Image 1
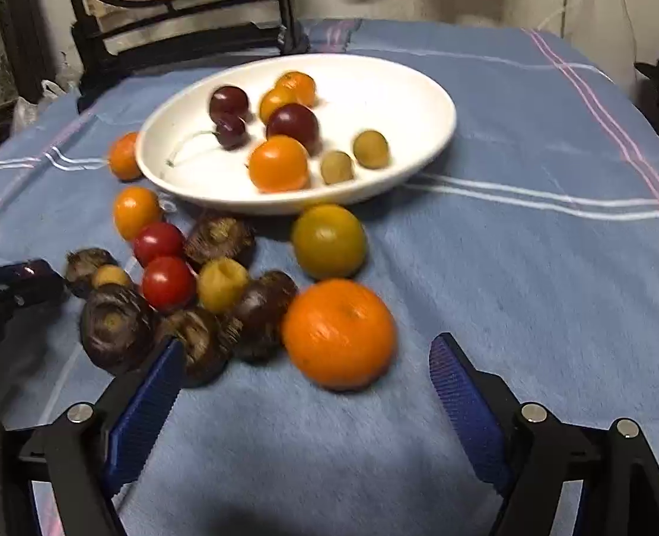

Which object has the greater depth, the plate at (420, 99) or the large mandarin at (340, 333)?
plate
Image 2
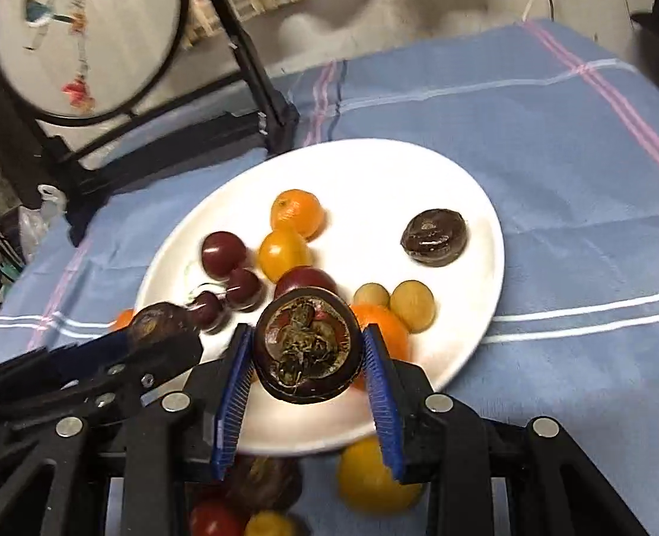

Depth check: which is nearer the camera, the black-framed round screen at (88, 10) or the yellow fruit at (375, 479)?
yellow fruit
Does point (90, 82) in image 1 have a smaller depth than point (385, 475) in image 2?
no
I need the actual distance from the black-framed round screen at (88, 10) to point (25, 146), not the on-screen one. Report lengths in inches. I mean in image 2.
52.2
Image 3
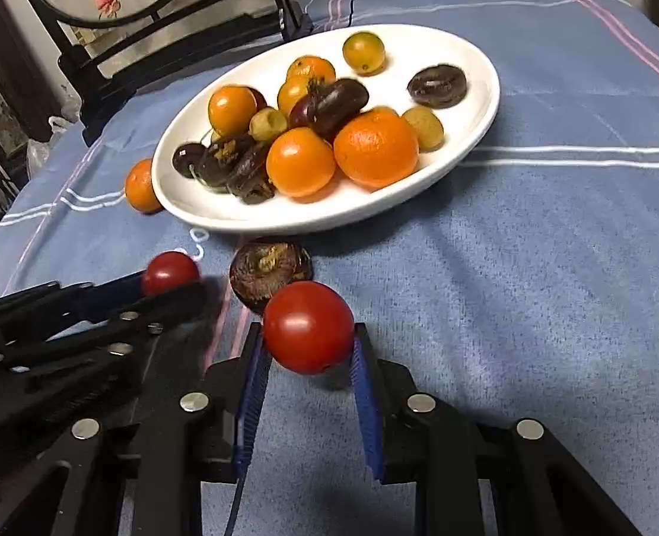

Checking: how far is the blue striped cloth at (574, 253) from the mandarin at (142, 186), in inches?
11.3
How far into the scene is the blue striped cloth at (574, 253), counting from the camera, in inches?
5.8
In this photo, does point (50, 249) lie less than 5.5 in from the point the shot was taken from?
no
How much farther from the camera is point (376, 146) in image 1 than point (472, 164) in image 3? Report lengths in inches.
1.3
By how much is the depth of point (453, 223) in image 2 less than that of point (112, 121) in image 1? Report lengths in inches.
6.2
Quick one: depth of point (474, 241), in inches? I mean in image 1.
8.0
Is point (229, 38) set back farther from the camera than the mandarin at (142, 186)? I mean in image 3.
yes
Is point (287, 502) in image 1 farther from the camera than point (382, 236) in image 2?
no
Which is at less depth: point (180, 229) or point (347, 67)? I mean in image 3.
point (180, 229)
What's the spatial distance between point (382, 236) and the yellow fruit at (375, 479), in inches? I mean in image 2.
6.7
